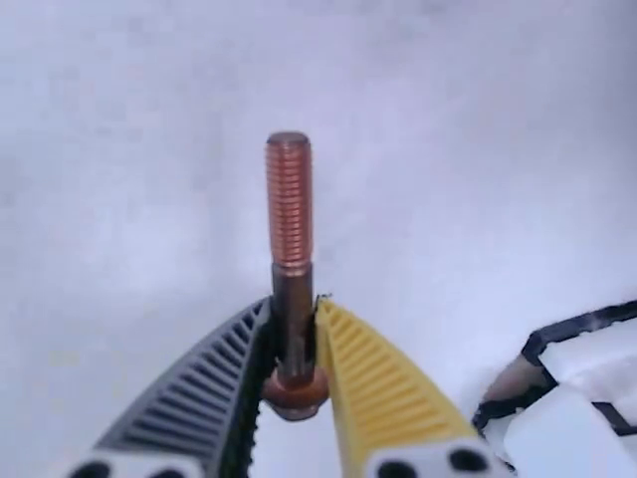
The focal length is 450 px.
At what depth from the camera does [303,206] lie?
0.102 meters

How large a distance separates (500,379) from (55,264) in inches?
6.89

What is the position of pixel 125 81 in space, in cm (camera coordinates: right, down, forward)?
(-4.6, -3.8, 10.6)

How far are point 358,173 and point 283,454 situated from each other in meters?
0.132

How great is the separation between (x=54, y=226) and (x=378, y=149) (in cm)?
9.1

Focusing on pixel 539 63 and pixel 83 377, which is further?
pixel 83 377

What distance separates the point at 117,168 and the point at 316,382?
3.02 inches

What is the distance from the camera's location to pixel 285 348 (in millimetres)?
117

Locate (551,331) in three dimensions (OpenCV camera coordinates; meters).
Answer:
(0.094, 0.036, 0.183)

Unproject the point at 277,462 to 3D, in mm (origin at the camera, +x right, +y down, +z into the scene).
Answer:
(-19, 97, 197)

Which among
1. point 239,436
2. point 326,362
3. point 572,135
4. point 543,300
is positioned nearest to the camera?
point 239,436

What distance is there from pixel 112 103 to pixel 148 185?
2.2 centimetres

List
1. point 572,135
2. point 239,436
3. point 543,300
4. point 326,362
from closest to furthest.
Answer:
point 239,436 < point 326,362 < point 572,135 < point 543,300

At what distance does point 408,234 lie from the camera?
145 mm

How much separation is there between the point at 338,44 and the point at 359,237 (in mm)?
57

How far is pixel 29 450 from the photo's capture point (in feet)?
0.549

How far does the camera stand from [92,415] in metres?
0.163

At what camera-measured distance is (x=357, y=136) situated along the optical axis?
124mm

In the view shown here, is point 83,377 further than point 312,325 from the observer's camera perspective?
Yes

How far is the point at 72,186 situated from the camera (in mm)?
117

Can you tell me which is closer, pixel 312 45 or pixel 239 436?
pixel 239 436

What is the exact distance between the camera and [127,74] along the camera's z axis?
0.105m

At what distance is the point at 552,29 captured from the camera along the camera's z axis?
0.386 ft
